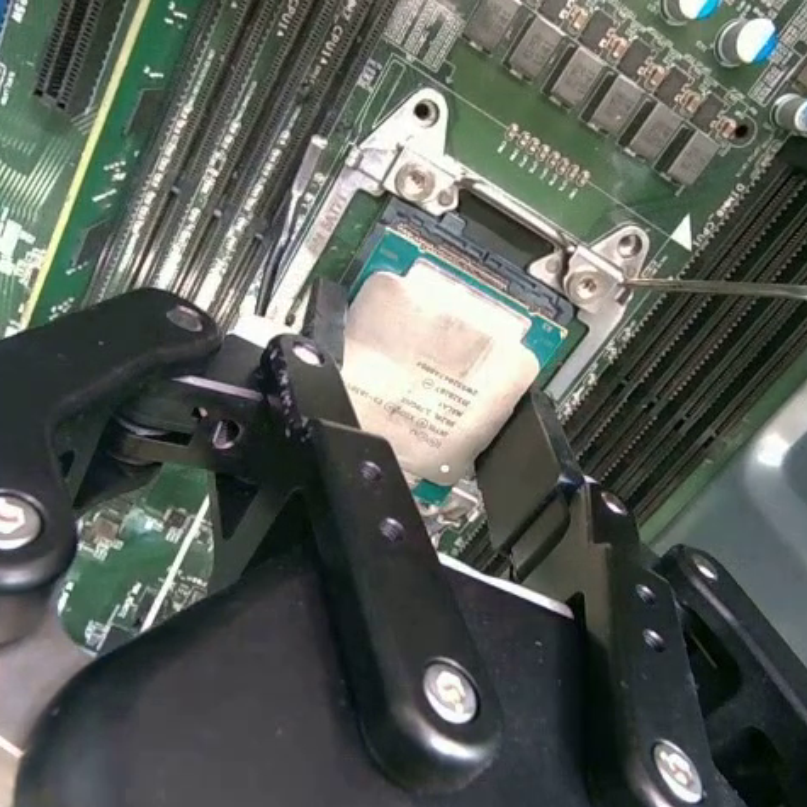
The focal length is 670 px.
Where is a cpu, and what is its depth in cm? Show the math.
Position in the image: (449, 364)
Endpoints: (351, 293), (512, 409)
Span in the image = √((512 - 351)² + (409 - 293)²) = 198 px
True span ≈ 4.5 cm
Distance from the camera = focal length · true span / span in the image = 670 · 4.5 / 198 = 15.2 cm
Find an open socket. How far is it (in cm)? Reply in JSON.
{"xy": [473, 243], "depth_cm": 15.5}
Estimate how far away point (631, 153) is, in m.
0.149
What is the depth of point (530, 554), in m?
0.123
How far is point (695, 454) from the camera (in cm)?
18.3
